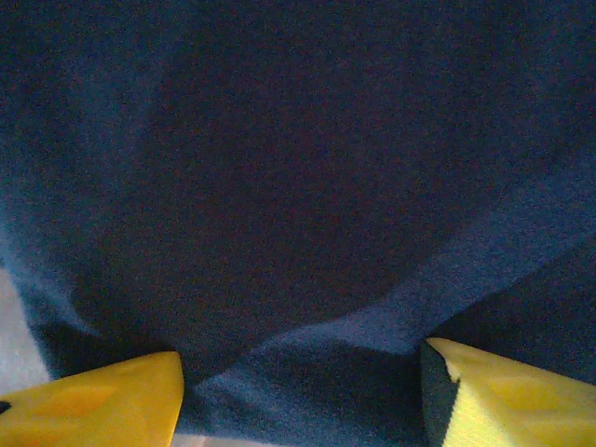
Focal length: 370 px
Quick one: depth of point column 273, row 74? approximately 73 millimetres
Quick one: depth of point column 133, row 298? approximately 87 millimetres
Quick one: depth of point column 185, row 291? approximately 88 millimetres
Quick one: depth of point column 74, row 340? approximately 91 millimetres
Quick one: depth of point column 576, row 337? approximately 90 millimetres
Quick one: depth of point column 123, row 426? approximately 66 millimetres
